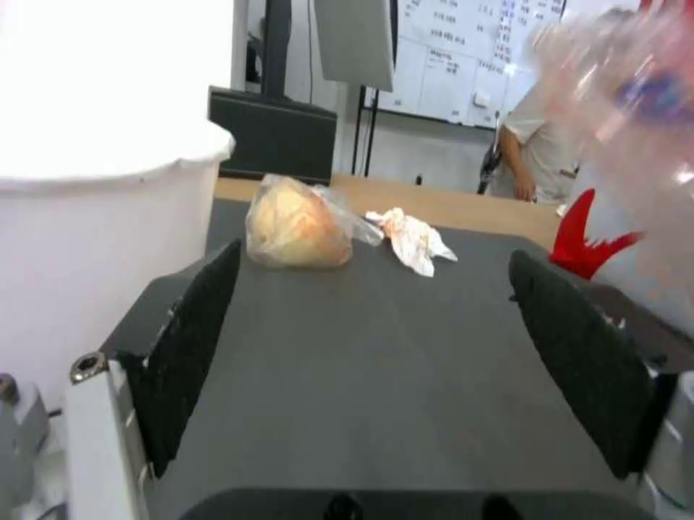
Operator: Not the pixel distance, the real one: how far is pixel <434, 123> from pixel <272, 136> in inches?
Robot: About 118.3in.
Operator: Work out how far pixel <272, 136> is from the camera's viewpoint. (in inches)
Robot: I'd estimate 21.2in.
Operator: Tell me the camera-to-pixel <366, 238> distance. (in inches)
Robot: 14.4in.
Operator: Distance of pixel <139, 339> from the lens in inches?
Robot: It's about 3.1in away.
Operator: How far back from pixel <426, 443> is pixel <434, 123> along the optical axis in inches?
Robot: 121.3in farther.
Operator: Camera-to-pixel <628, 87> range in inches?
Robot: It's about 6.7in away.
